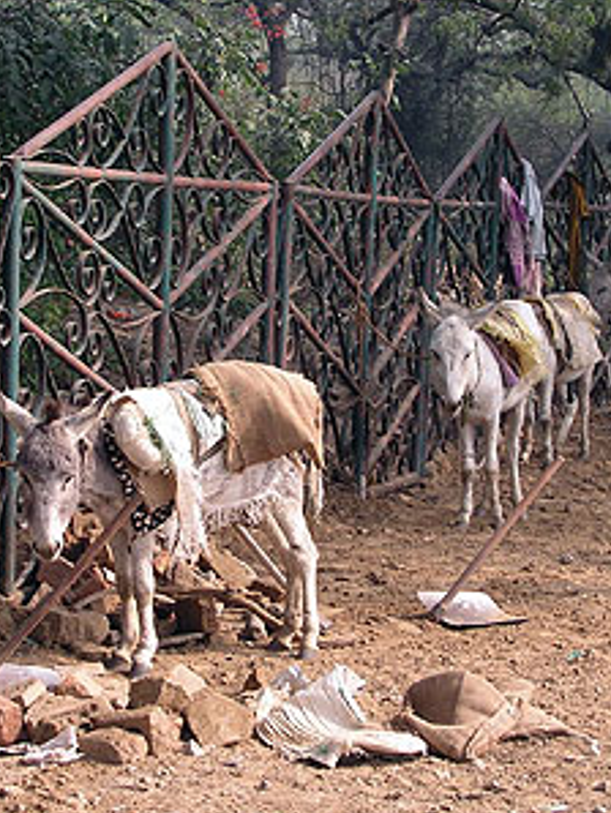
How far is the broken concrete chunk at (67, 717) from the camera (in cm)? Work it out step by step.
Opposite edges: (26, 735), (106, 698)
Actual span ≈ 36.1 cm
Apparent span = √((106 − 26)² + (735 − 698)²) = 88 px
Focal length ≈ 1530 px
Depth = focal length × actual span / apparent span = 1530 × 36.1 / 88 = 627.6 cm
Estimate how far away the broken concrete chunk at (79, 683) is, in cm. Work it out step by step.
Opposite edges: (58, 686), (106, 689)
Actual span ≈ 20.3 cm
Apparent span = √((106 − 58)² + (689 − 686)²) = 48 px
Depth = focal length × actual span / apparent span = 1530 × 20.3 / 48 = 647.1 cm
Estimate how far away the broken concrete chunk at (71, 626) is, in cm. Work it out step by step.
Opposite edges: (33, 632), (110, 635)
Actual span ≈ 37.9 cm
Apparent span = √((110 − 33)² + (635 − 632)²) = 77 px
Depth = focal length × actual span / apparent span = 1530 × 37.9 / 77 = 753.1 cm
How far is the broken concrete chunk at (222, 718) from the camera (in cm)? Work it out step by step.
Opposite edges: (182, 718), (253, 718)
Actual span ≈ 29.0 cm
Apparent span = 253 − 182 = 71 px
Depth = focal length × actual span / apparent span = 1530 × 29.0 / 71 = 624.9 cm
